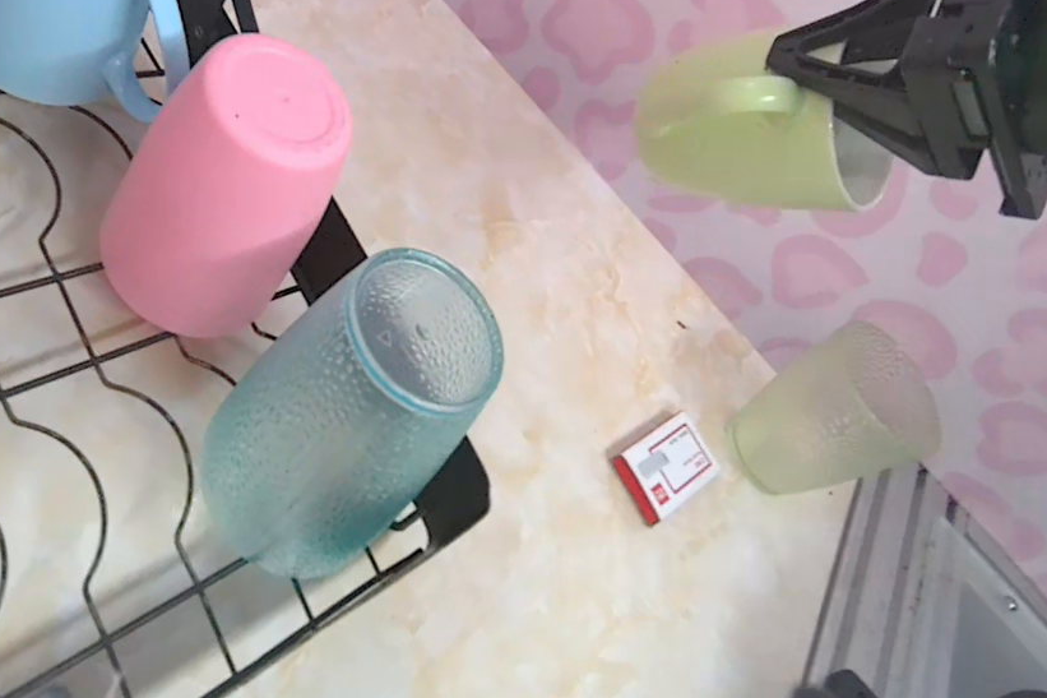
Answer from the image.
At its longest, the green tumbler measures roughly 11 centimeters.
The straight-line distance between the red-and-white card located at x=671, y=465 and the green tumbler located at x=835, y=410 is 10 centimeters.
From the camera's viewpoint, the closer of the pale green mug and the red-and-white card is the pale green mug.
